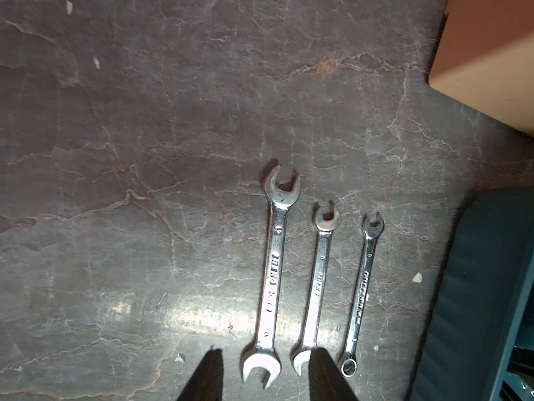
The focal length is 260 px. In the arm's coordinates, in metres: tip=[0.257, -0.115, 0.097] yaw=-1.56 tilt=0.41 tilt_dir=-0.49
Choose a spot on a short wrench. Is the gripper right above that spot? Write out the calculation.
Short wrench: at (326, 225)
Going straight down, the gripper lands at: (240, 276)
Error right in the picture ≈ 0.061 m
Error up in the picture ≈ 0.032 m
Picture right, in the arm's axes = (cos(yaw), sin(yaw)) = (cos(-1.56), sin(-1.56)) = (0.011, -1.000)
Picture up, in the arm's axes = (-sin(yaw), cos(yaw)) = (1.000, 0.011)
Move = error right × picture right + error up × picture up = 0.061 × (0.011, -1.000) + 0.032 × (1.000, 0.011) = (0.033, -0.061) m
Target = tip + move = (0.257, -0.115) + (0.033, -0.061) = (0.290, -0.176) m
Length of the move = √(0.033² + (-0.061)²) = 0.069 m
Lined up (within 0.02 m)? 0.069 ≥ 0.02, so no
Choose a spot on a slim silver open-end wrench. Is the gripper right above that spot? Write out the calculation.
Slim silver open-end wrench: at (259, 356)
Going straight down, the gripper lands at: (240, 276)
Error right in the picture ≈ 0.013 m
Error up in the picture ≈ -0.057 m
Picture right, in the arm's axes = (cos(yaw), sin(yaw)) = (cos(-1.56), sin(-1.56)) = (0.011, -1.000)
Picture up, in the arm's axes = (-sin(yaw), cos(yaw)) = (1.000, 0.011)
Move = error right × picture right + error up × picture up = 0.013 × (0.011, -1.000) + (-0.057) × (1.000, 0.011) = (-0.057, -0.014) m
Target = tip + move = (0.257, -0.115) + (-0.057, -0.014) = (0.200, -0.129) m
Length of the move = √((-0.057)² + (-0.014)²) = 0.059 m
Lined up (within 0.02 m)? 0.059 ≥ 0.02, so no
